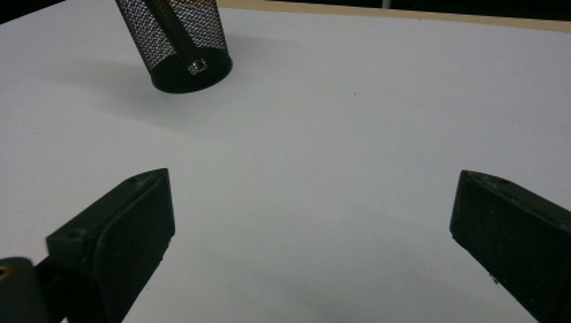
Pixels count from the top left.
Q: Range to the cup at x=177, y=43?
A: 245 mm.
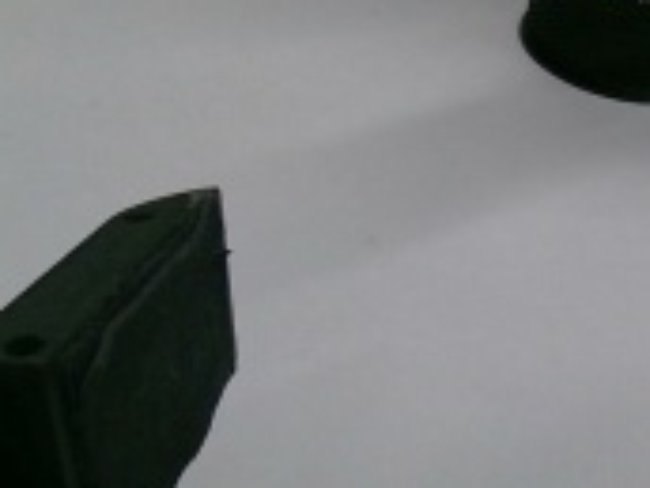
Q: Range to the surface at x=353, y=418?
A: 197 mm.
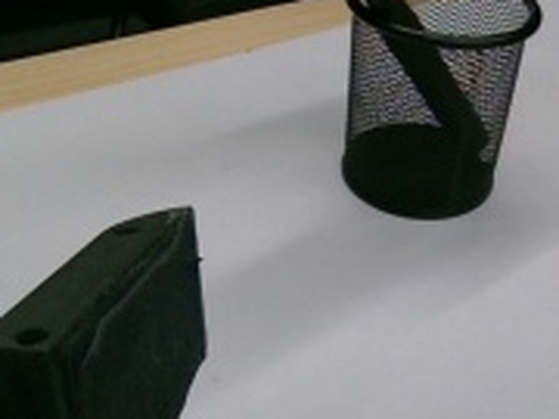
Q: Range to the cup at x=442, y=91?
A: 290 mm.
